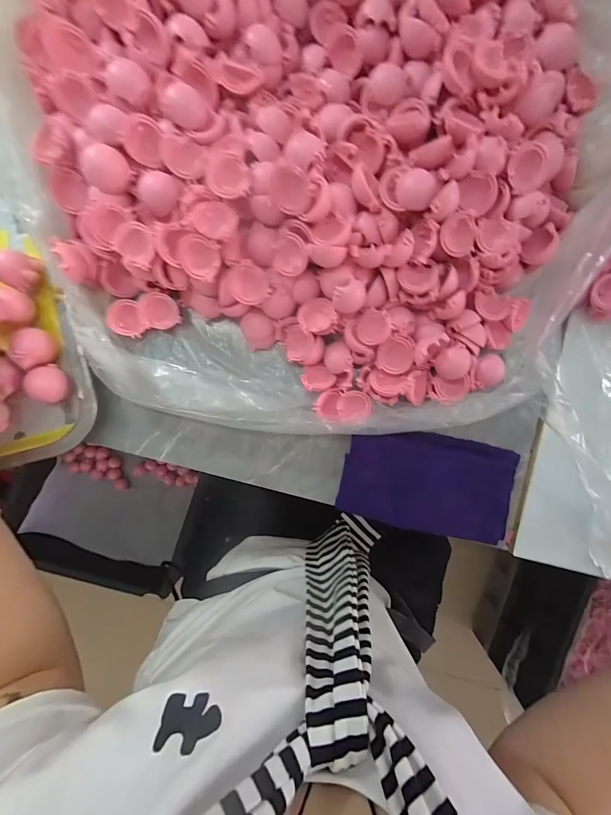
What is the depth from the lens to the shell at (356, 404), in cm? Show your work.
Edge pixels: (337, 406), (372, 406)
Actual size across the line of sight ≈ 3.1 cm
Apparent size = 372 - 337 = 35 px
Focal length ≈ 340 px
Depth = focal length × actual size / apparent size = 340 × 3.1 / 35 = 30.1 cm
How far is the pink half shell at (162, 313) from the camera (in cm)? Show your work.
Edge pixels: (138, 309), (179, 309)
Actual size across the line of sight ≈ 3.5 cm
Apparent size = 179 - 138 = 41 px
Depth = focal length × actual size / apparent size = 340 × 3.5 / 41 = 29.0 cm
